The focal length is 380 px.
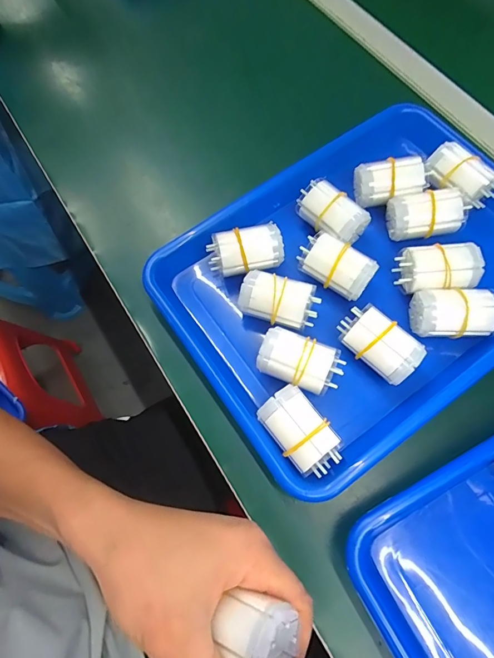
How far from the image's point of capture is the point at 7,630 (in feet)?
0.863

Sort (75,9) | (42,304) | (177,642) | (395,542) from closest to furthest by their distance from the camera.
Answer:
(177,642) → (395,542) → (75,9) → (42,304)

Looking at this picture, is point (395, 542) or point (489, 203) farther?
point (489, 203)

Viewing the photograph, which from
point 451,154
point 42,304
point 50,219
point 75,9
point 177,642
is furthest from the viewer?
point 42,304

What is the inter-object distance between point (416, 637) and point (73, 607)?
0.279 meters

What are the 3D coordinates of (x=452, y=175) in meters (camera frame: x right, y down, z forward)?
(0.186, -0.139, 0.346)

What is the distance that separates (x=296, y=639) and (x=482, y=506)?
17.8 cm

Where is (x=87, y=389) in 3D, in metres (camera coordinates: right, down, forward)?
(-0.467, 0.176, 1.116)

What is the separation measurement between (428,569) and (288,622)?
137mm

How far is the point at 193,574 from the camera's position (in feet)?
0.623

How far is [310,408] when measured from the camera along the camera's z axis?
27.8cm

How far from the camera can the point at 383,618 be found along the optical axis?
25.9 centimetres

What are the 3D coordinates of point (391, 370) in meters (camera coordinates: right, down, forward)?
(0.110, 0.031, 0.290)

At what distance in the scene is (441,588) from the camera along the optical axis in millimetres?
266

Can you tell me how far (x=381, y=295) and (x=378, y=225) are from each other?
0.075 m

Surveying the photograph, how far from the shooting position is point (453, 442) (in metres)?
0.315

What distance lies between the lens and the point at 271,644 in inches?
7.01

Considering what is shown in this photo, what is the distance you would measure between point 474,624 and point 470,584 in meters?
0.023

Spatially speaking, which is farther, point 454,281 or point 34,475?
point 454,281

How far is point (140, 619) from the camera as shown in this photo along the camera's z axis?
179 mm

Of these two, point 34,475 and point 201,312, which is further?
point 201,312

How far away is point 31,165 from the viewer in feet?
2.235

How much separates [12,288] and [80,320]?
8.02 inches
